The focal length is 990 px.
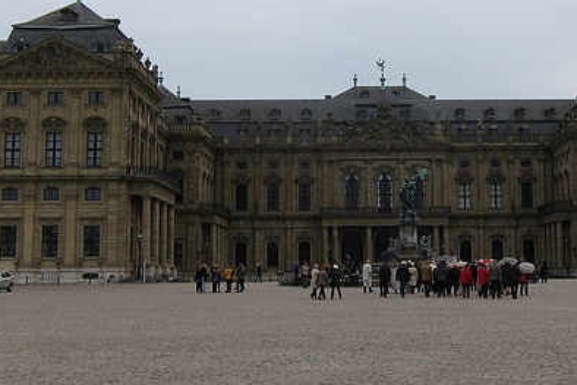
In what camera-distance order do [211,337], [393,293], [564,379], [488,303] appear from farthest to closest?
[393,293]
[488,303]
[211,337]
[564,379]

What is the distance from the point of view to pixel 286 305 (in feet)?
120

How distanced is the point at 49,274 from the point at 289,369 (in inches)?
2296

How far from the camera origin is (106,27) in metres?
74.8

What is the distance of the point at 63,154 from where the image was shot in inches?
2861

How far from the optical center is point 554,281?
6577cm

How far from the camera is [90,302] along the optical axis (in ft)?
132

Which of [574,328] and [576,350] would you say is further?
[574,328]

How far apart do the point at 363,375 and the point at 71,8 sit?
221ft

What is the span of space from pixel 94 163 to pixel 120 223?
4.88 meters

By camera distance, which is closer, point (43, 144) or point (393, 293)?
point (393, 293)

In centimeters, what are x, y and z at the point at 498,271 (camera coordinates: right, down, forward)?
(846, 320, 3934)

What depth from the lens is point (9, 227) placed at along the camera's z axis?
72664mm

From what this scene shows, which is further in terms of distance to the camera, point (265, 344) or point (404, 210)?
point (404, 210)

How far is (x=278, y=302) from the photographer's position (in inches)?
1545

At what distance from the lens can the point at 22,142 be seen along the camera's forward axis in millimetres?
72990

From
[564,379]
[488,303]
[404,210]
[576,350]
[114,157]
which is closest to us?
[564,379]

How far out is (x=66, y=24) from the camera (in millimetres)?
75708

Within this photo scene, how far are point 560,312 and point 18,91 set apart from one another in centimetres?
5318

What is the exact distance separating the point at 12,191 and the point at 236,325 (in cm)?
5110

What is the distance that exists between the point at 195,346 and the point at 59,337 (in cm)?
400

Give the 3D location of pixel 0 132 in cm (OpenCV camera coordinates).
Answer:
(-2049, -436, 7319)

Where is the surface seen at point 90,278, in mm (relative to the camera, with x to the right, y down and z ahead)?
(-13545, 5901, 70171)
